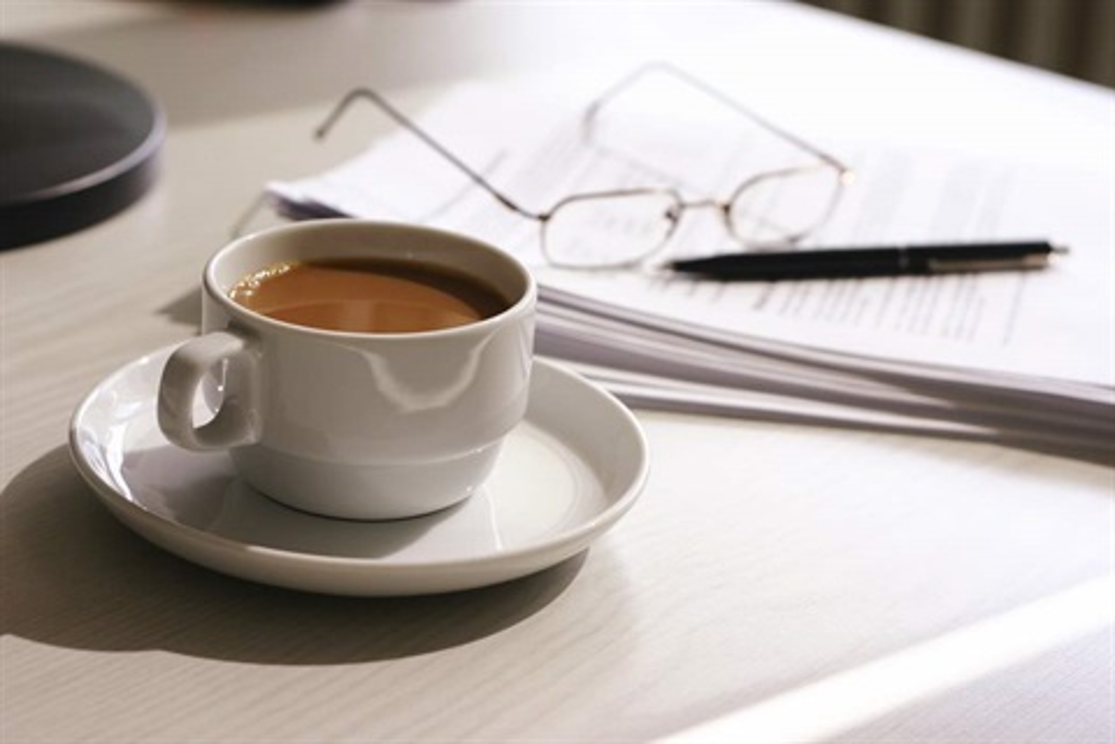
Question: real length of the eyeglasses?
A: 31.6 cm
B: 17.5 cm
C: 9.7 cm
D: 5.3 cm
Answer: B

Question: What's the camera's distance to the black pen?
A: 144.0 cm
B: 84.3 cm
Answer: B

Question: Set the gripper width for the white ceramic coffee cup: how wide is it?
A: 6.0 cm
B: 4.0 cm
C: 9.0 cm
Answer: C

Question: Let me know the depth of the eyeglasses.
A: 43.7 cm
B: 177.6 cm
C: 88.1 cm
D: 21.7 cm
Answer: C

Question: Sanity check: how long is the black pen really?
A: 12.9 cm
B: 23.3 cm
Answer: A

